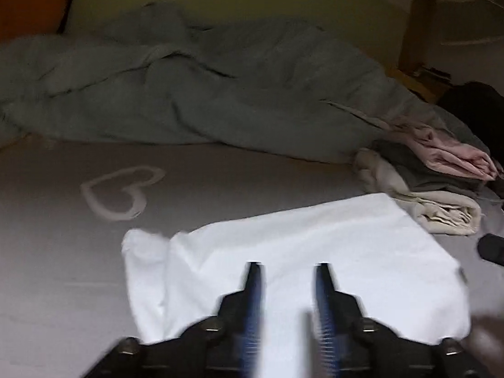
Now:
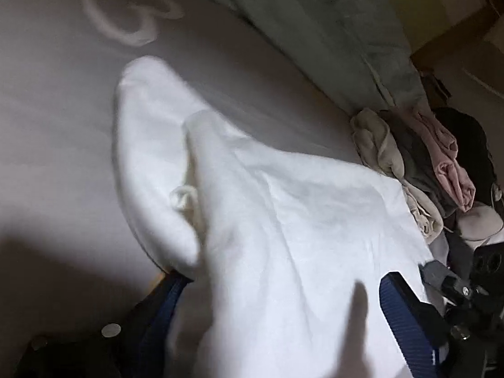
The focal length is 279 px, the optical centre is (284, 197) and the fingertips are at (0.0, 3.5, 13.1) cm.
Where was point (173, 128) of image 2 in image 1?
[158, 264]
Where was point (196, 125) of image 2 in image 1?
[167, 257]
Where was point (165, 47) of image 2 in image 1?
[154, 209]
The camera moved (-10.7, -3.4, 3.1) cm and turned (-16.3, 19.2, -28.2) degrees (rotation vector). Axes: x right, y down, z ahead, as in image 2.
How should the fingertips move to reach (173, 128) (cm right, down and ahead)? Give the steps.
Same point in image 1: (158, 264)
Lens distortion: too large to triangulate
Depth by eye ≈ 11.4 cm
Right of the camera ≈ -4.9 cm
Down from the camera ≈ -3.1 cm
From the fingertips = (right, down, depth) − fingertips = (-4.9, -3.1, 11.4) − (0.0, 3.5, 13.1) = (-4.9, -6.6, -1.7) cm
Would closing now pinch that exact spot? no
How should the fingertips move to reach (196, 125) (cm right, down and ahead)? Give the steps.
Same point in image 1: (167, 257)
Lens distortion: too large to triangulate
Depth by eye ≈ 11.7 cm
Right of the camera ≈ -3.9 cm
Down from the camera ≈ -3.2 cm
From the fingertips = (right, down, depth) − fingertips = (-3.9, -3.2, 11.7) − (0.0, 3.5, 13.1) = (-3.9, -6.7, -1.4) cm
Would closing now pinch that exact spot? no
